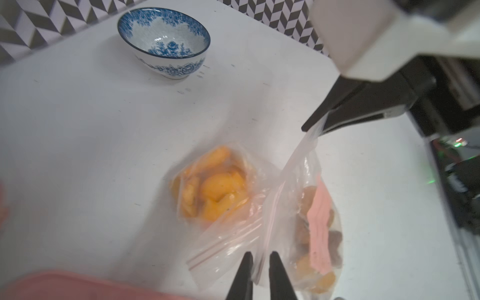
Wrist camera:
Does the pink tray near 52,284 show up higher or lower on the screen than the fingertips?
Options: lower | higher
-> lower
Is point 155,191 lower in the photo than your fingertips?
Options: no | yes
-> no
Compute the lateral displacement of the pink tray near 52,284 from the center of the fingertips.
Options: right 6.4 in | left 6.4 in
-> left 6.4 in
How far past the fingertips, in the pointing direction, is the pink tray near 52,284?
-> 0.7 in.
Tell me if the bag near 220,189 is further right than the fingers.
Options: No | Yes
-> No
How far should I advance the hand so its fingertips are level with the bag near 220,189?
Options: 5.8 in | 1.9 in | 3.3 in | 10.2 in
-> 3.3 in
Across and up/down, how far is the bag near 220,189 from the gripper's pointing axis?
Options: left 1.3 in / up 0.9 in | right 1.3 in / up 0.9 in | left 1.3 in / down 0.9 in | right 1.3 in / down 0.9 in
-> left 1.3 in / down 0.9 in
